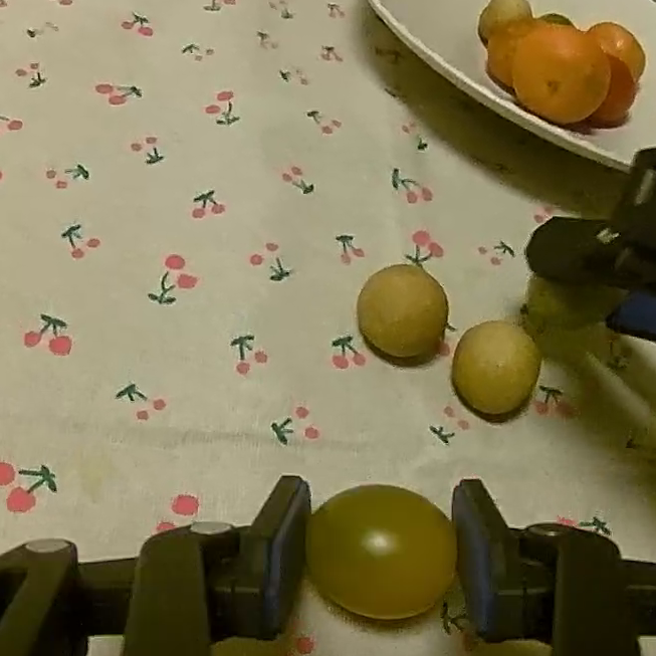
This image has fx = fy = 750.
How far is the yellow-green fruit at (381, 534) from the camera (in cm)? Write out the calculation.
Physical size ≈ 2.8 cm
Edges: (381, 485), (381, 619)
Apparent size = 619 − 485 = 134 px
Depth = focal length × physical size ÷ apparent size = 750 × 2.8 ÷ 134 = 15.7 cm
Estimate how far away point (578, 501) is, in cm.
21.0
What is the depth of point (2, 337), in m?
0.185
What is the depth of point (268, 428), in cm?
19.4
